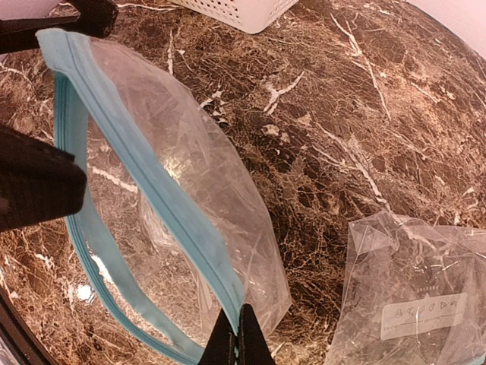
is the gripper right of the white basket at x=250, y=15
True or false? False
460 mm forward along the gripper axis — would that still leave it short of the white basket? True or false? False
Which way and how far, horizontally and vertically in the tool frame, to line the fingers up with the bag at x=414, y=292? 168 mm to the right / 89 mm down
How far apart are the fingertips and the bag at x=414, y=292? 201 mm
